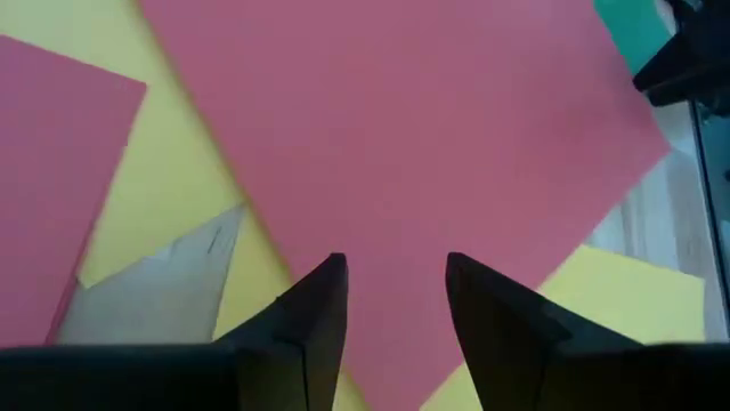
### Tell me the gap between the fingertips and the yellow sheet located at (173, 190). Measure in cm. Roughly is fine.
9

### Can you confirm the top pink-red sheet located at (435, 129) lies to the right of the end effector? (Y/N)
Y.

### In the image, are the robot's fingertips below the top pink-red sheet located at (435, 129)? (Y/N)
Y.

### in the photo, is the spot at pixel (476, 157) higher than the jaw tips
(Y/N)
Y.

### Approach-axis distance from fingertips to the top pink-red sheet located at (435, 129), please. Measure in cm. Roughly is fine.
9

